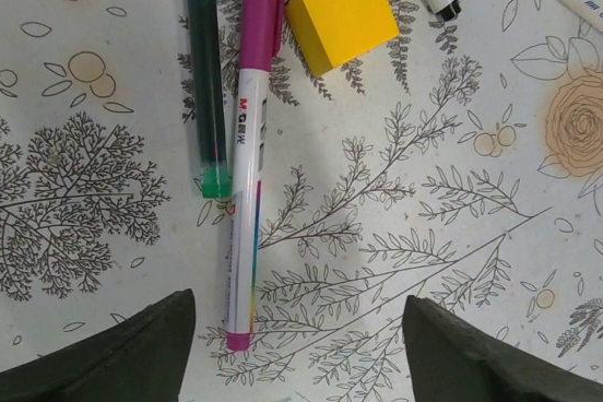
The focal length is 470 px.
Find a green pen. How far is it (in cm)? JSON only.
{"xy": [210, 92], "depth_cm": 15.6}
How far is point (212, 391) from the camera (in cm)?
18.6
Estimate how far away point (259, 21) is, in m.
0.152
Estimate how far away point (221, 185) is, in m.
0.163
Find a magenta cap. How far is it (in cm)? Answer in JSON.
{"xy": [261, 20], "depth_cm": 15.2}
